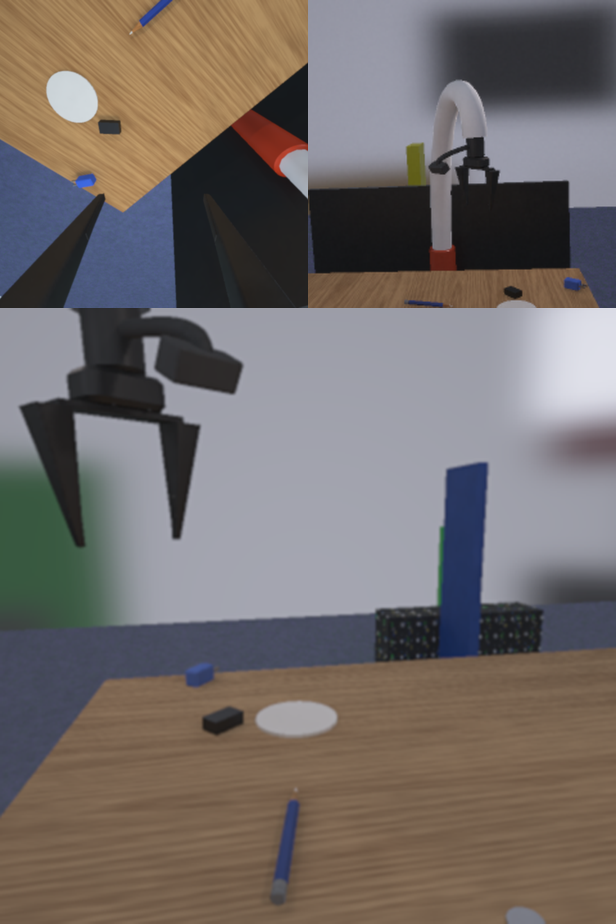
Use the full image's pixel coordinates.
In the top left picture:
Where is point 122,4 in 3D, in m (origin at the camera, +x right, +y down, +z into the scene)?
(-0.050, -0.237, 0.263)

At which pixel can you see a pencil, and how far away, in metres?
[151,14], 0.258 metres

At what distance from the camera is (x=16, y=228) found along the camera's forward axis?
2.02 metres

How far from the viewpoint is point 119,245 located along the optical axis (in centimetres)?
209.3

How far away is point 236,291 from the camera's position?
85 millimetres

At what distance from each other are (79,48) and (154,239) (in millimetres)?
2084

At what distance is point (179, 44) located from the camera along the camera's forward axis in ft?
0.93

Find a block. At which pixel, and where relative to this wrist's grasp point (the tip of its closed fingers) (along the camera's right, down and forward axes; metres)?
[109,127], offset (-0.092, -0.097, 0.195)

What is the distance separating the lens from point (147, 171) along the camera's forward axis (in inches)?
16.77

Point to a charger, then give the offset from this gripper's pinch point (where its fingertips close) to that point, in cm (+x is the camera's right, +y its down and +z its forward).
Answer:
[85,181], offset (-17.2, 2.8, 26.4)

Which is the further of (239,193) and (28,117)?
(239,193)

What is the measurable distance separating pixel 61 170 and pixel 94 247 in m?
2.13

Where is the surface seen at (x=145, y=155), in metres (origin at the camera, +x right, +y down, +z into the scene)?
(-0.019, 0.004, 0.402)

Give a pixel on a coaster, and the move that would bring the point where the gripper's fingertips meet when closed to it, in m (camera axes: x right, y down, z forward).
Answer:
(72, 96), offset (-0.163, -0.155, 0.181)

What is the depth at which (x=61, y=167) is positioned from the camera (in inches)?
17.13

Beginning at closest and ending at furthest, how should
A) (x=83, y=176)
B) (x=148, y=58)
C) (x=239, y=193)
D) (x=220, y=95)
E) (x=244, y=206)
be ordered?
(x=148, y=58)
(x=220, y=95)
(x=83, y=176)
(x=244, y=206)
(x=239, y=193)

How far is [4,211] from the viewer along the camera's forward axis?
1872 mm

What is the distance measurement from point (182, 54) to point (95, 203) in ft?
0.93

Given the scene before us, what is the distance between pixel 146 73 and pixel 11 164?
1768 mm

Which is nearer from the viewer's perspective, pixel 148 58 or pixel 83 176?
pixel 148 58

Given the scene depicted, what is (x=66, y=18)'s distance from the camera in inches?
10.94
